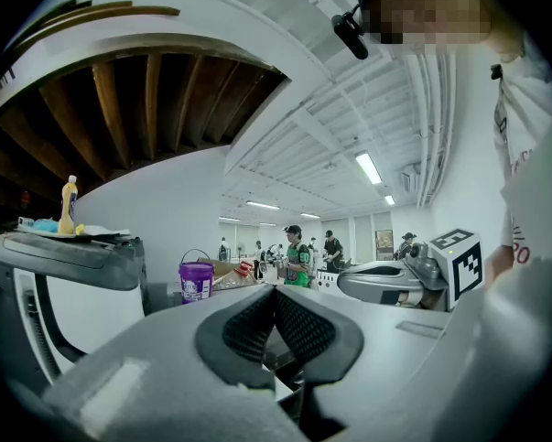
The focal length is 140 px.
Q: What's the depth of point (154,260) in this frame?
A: From the viewpoint of this photo, point (154,260) is 116.6cm away.
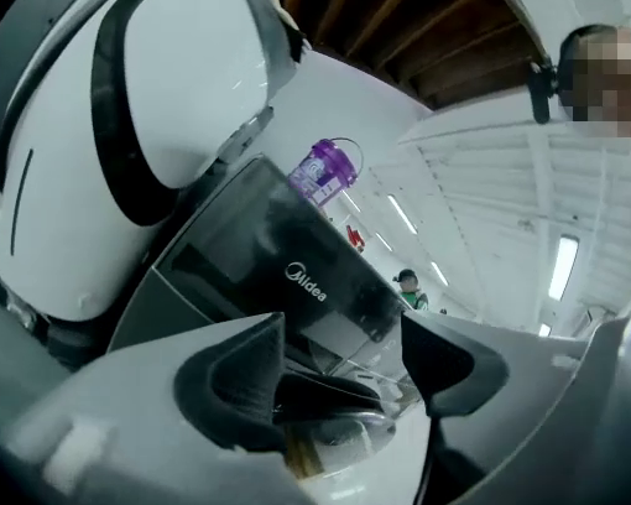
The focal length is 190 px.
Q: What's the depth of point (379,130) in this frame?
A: From the viewpoint of this photo, point (379,130) is 145.9cm away.
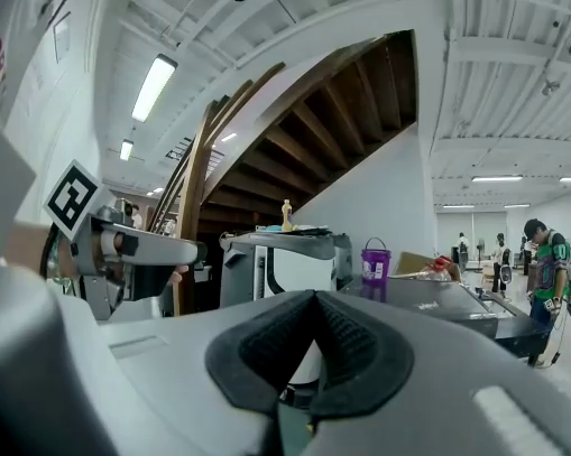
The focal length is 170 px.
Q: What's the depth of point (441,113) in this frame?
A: From the viewpoint of this photo, point (441,113) is 103.4cm away.
